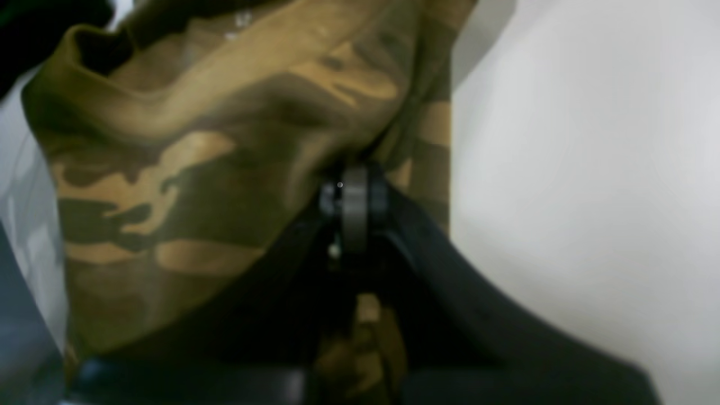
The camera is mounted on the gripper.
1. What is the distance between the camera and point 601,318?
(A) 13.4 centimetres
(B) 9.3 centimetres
B
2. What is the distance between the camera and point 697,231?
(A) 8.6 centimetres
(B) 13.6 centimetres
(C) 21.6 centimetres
A
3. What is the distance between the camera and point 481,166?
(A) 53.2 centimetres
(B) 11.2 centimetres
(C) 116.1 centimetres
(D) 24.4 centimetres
B
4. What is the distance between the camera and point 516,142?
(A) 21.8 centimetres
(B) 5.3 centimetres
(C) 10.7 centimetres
C
